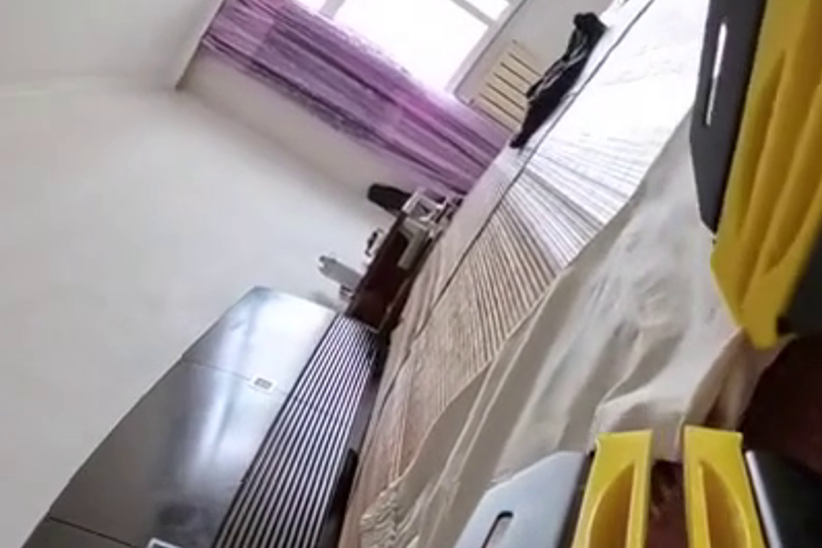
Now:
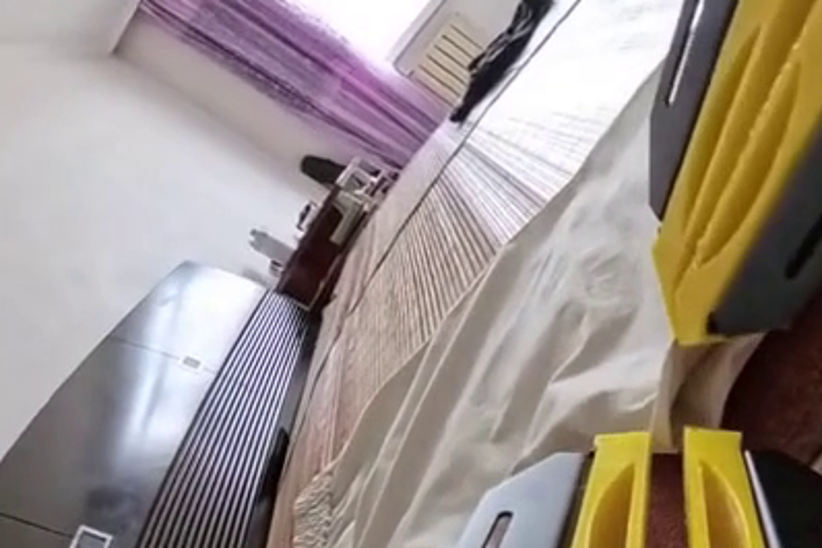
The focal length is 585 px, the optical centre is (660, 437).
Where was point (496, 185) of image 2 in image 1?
[556, 209]
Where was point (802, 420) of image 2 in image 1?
out of view
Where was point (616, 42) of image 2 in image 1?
[668, 65]
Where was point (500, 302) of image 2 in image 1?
[560, 324]
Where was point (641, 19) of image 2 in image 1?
[690, 41]
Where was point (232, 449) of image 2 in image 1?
[302, 467]
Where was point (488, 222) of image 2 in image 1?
[548, 246]
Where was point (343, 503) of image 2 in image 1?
[408, 518]
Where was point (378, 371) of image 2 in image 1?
[444, 391]
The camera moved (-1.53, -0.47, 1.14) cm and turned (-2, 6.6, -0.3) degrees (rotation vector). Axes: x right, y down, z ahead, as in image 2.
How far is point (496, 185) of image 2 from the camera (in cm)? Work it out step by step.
Same point in image 1: (556, 209)
Lens distortion: too large to triangulate
Depth by eye ≈ 140.9 cm
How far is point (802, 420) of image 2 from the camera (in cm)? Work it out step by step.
Same point in image 1: out of view, so can't triangulate
Depth by eye ≈ 43.7 cm
